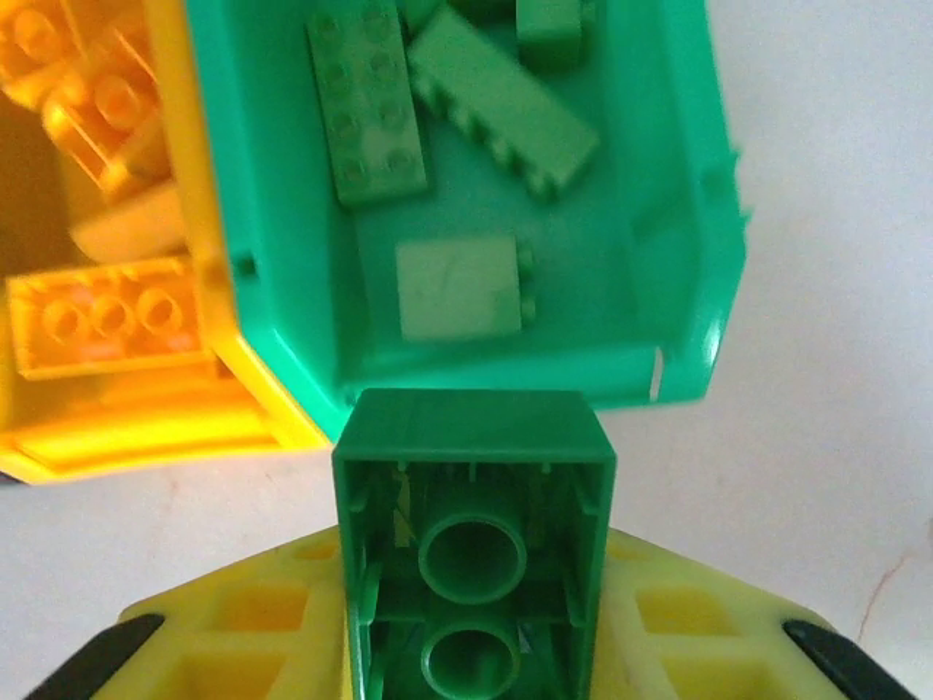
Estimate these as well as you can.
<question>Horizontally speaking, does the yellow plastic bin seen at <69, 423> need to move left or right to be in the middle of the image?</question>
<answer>right</answer>
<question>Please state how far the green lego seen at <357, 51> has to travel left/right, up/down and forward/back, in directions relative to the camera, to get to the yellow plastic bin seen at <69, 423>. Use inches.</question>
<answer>left 3.9 inches; down 4.9 inches; forward 0.2 inches</answer>
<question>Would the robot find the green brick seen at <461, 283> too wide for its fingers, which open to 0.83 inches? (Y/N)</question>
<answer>Y</answer>
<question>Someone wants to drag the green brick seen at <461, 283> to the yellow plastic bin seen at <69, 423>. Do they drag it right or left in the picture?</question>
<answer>left</answer>
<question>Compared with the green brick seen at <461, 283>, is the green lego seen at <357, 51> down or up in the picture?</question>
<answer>up</answer>
